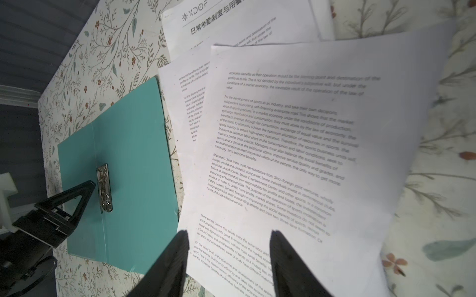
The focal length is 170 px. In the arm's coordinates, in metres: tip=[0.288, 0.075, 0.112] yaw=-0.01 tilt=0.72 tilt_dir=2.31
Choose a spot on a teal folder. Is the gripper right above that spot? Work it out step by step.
Teal folder: pixel (124, 237)
Spot straight below the gripper: (275, 197)
Offset right in the image: about -0.302 m
Offset up in the image: about -0.112 m
Image right, in the arm's axes = (cos(yaw), sin(yaw)) = (cos(-0.01), sin(-0.01)) = (1.000, -0.010)
Image up, in the arm's axes = (-sin(yaw), cos(yaw)) = (0.010, 1.000)
Move = offset right * image right + offset up * image up = -0.302 * (1.000, -0.010) + (-0.112) * (0.010, 1.000) = (-0.303, -0.109) m
Target = tip + move = (0.288, 0.075) + (-0.303, -0.109) = (-0.015, -0.034) m
Distance to move = sqrt((-0.303)^2 + (-0.109)^2) = 0.322 m
Lined up (within 0.02 m)? 0.322 >= 0.02, so no
